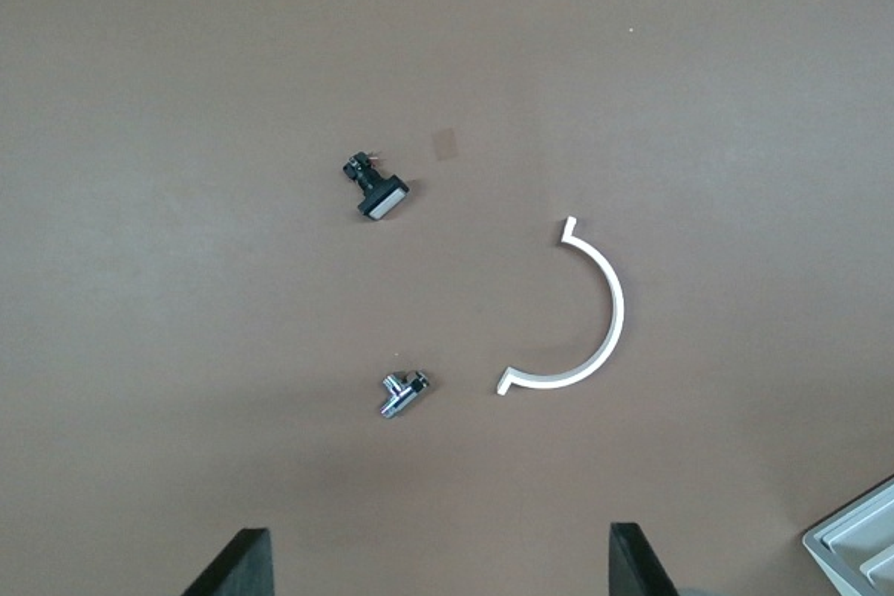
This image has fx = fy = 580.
L/R of the white curved strip w.r.t. gripper:
right
camera-to-white curved strip distance:
60.1 cm
